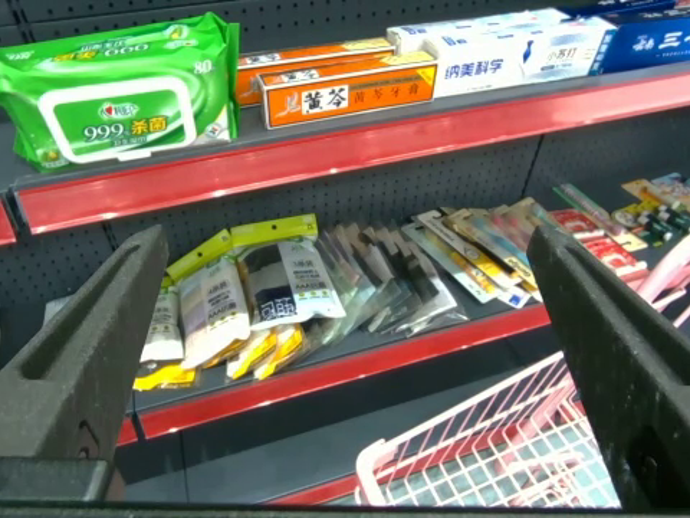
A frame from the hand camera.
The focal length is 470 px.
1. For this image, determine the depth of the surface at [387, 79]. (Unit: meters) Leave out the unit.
0.479
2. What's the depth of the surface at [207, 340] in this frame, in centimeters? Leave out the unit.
70.2
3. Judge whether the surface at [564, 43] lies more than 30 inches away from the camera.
No.
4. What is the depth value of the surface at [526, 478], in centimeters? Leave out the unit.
104.5
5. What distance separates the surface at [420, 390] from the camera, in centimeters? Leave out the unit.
111.0
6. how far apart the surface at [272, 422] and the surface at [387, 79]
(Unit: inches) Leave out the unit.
31.8
